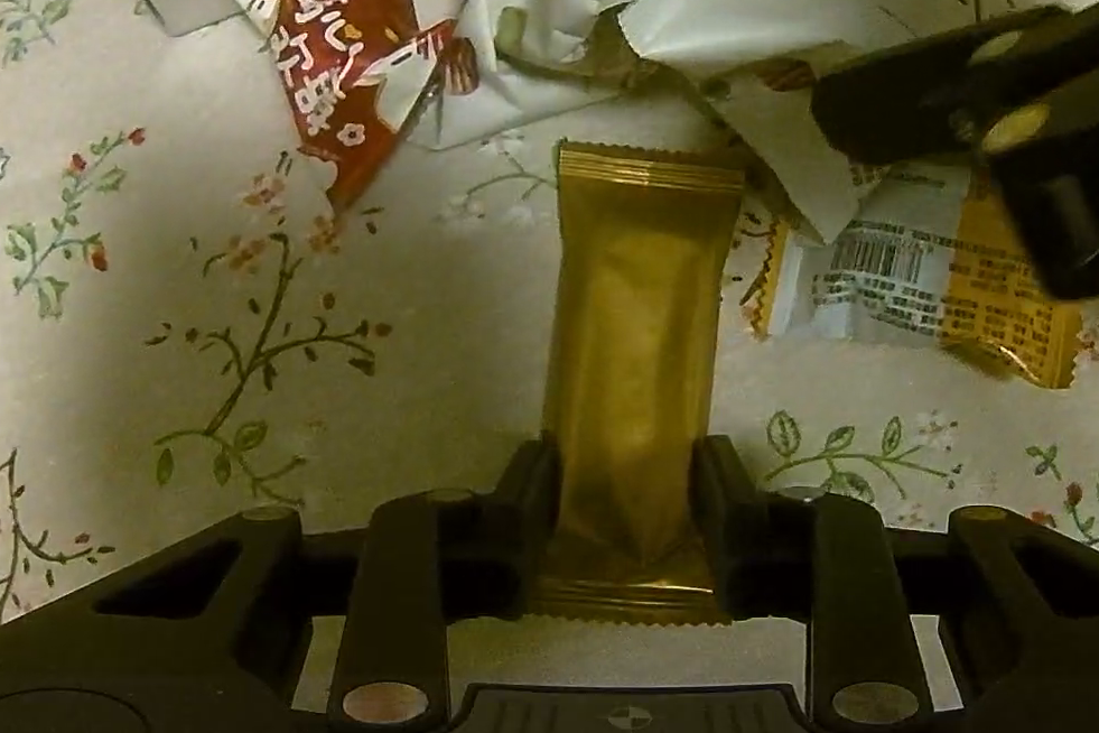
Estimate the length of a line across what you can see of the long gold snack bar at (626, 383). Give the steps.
Physical size: about 3.3 cm
Endpoints: (547, 379), (712, 389)
Apparent size = sqrt((712 - 547)^2 + (389 - 379)^2) = 165 px
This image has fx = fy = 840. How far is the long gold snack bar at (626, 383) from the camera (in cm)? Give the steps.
Depth = focal length * physical size / apparent size = 840 * 3.3 / 165 = 16.8 cm
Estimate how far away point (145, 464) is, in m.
0.159
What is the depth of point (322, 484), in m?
0.163
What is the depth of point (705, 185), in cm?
17.8
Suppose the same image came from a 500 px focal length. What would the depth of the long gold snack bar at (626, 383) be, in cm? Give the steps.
Depth = focal length * physical size / apparent size = 500 * 3.3 / 165 = 10.0 cm
